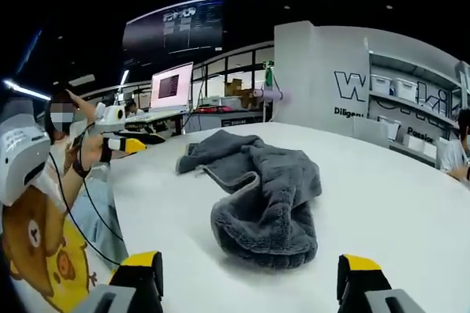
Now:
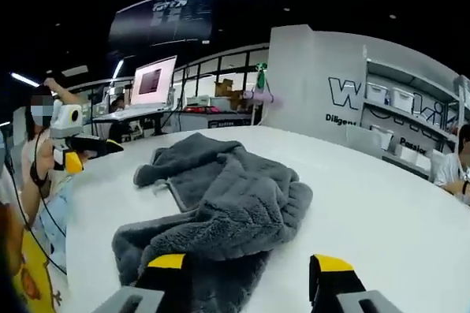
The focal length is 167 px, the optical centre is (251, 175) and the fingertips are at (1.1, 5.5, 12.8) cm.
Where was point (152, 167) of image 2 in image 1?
[190, 157]
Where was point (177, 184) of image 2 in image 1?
[213, 168]
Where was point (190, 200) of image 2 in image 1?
[229, 179]
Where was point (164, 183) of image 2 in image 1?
[202, 168]
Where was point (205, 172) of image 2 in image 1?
[233, 160]
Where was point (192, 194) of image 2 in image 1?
[229, 175]
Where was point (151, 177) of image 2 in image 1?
[191, 165]
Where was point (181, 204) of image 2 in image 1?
[222, 182]
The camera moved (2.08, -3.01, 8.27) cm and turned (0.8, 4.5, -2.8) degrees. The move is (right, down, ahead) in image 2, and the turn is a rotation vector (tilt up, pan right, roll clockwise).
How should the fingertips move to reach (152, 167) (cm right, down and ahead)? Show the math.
In image 1: (190, 157)
Lens distortion: too large to triangulate
Depth by eye ≈ 28.7 cm
Right of the camera ≈ -19.4 cm
Down from the camera ≈ -1.6 cm
From the fingertips = (right, down, depth) - fingertips = (-19.4, -1.6, 28.7) - (1.1, 5.5, 12.8) = (-20.5, -7.1, 15.9) cm
If I closed now, would that point be between the fingertips? no
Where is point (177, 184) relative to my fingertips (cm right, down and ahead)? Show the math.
In image 1: (213, 168)
Lens distortion: too large to triangulate
Depth by eye ≈ 28.9 cm
Right of the camera ≈ -13.8 cm
Down from the camera ≈ 1.6 cm
From the fingertips = (right, down, depth) - fingertips = (-13.8, 1.6, 28.9) - (1.1, 5.5, 12.8) = (-14.9, -3.9, 16.1) cm
If I closed now, would that point be between the fingertips? no
